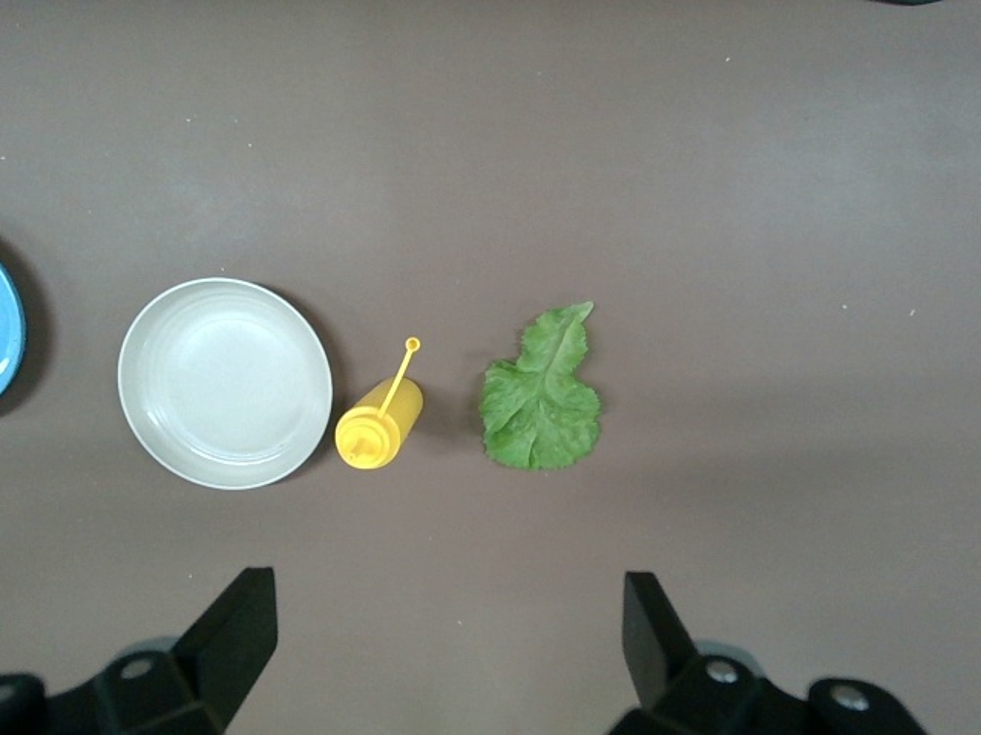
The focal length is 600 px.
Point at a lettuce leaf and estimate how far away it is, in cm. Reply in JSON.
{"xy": [540, 414], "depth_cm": 55.6}
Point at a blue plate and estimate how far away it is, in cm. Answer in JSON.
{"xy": [11, 313], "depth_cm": 53.7}
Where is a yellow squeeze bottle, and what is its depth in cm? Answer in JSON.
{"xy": [373, 429], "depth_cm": 41.6}
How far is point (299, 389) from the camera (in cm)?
56.1
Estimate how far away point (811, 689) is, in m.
0.099
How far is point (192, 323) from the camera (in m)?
0.550
